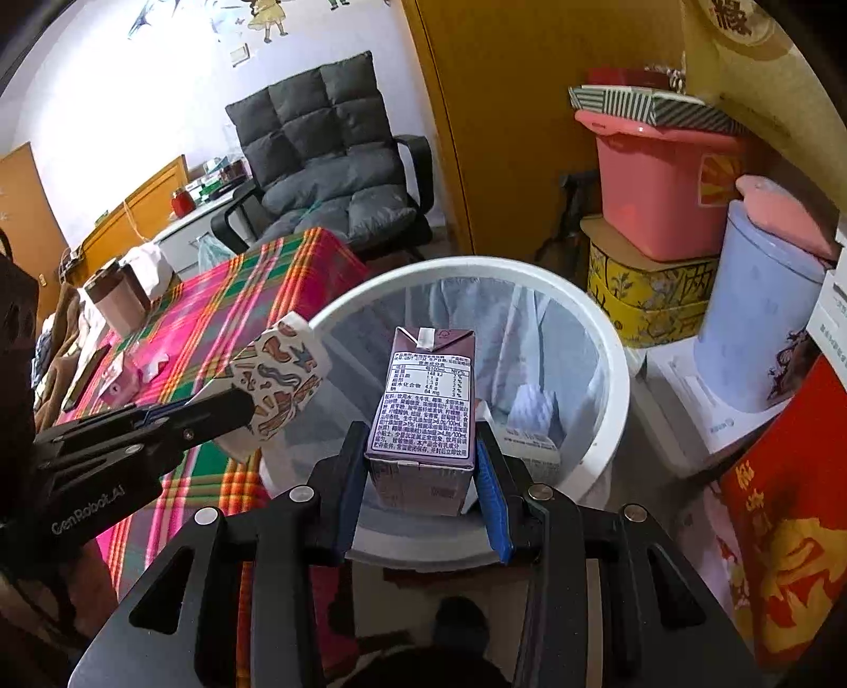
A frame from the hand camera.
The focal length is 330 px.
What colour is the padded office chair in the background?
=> Dark grey
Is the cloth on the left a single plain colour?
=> No, the cloth has a multicoloured plaid pattern.
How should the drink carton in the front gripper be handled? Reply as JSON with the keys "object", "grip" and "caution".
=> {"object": "drink carton", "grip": "hold it by two opposite sides with light, even pressure", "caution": "avoid squeezing hard, as any liquid left inside could leak out"}
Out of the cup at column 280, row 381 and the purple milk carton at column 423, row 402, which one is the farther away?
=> the cup
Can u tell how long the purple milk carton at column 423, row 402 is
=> 3 inches
